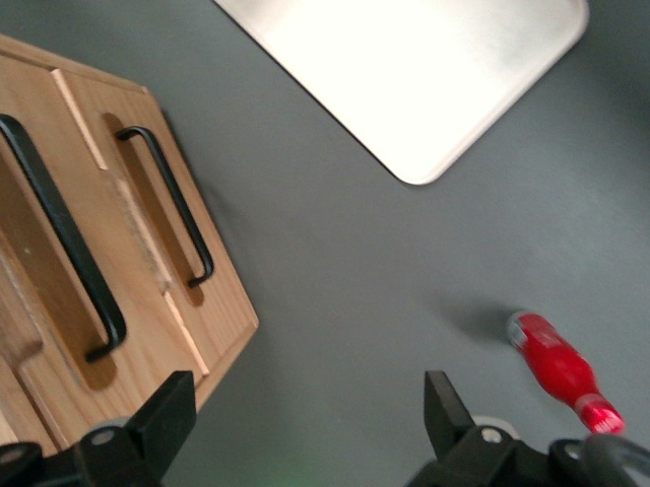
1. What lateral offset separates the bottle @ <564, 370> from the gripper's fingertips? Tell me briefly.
Close to 9.4 inches right.
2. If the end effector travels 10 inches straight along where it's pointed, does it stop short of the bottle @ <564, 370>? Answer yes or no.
No.
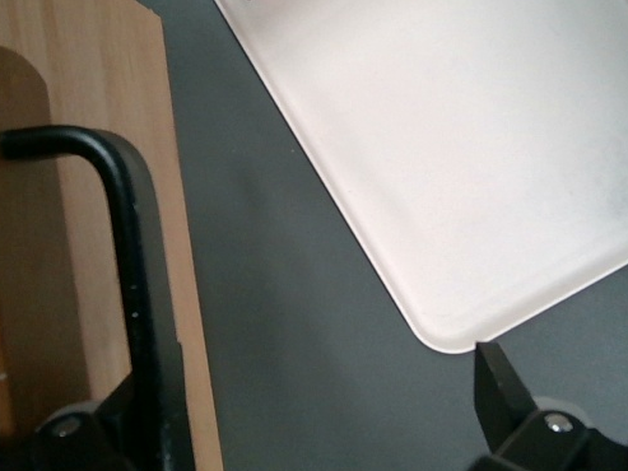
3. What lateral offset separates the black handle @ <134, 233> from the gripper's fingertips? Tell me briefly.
Close to 1.7 inches left.
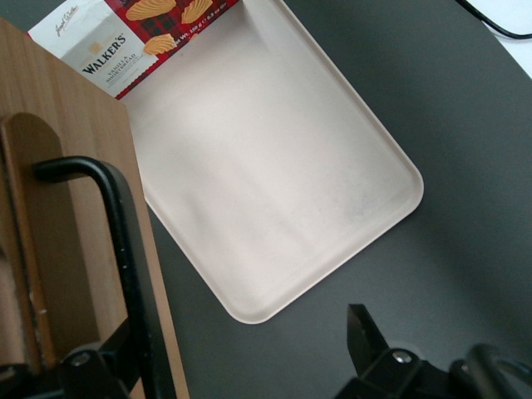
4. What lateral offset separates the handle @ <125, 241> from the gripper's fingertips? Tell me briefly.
Close to 1.7 inches left.
